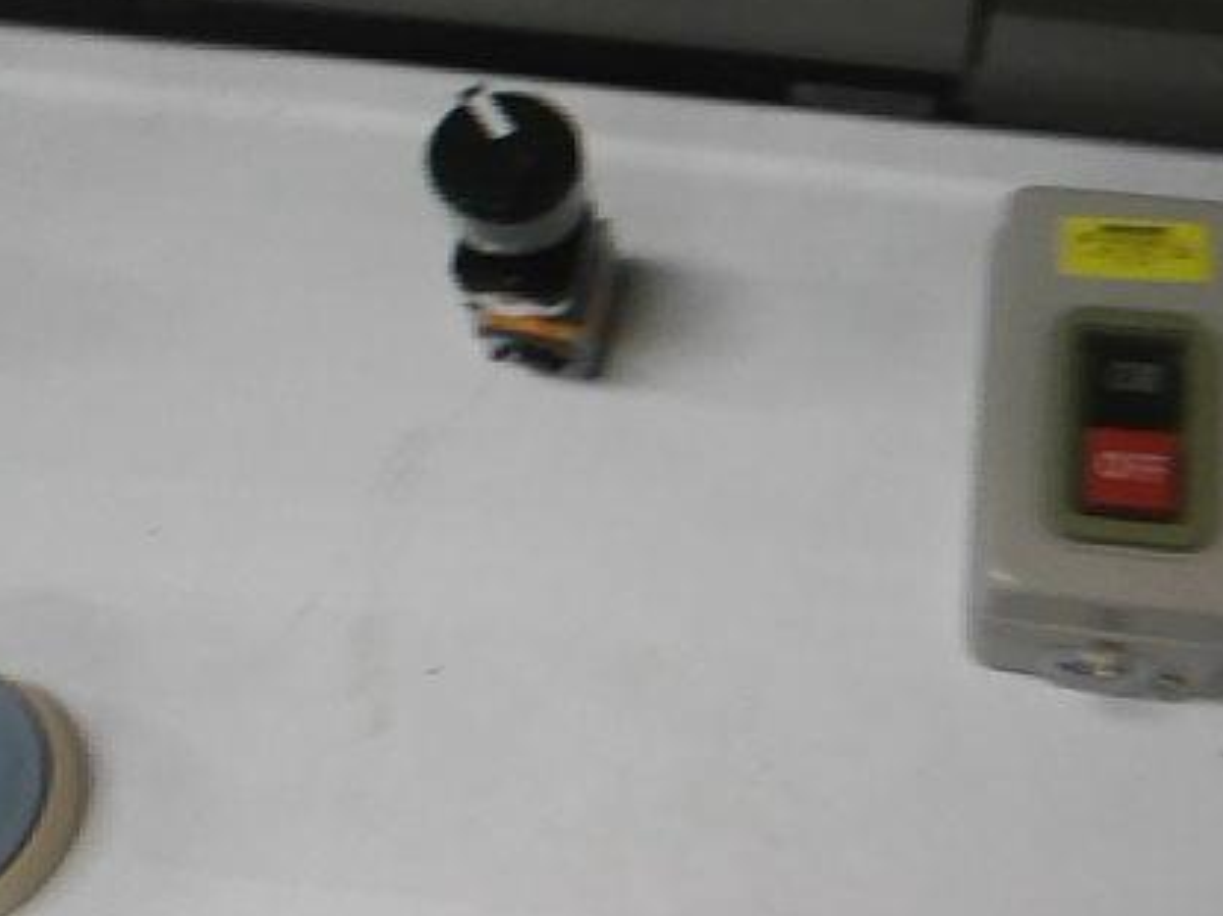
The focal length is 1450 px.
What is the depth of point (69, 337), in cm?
37.7
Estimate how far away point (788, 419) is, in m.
0.363
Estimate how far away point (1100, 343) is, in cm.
30.8
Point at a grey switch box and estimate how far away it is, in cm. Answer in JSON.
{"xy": [1124, 458], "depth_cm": 29.7}
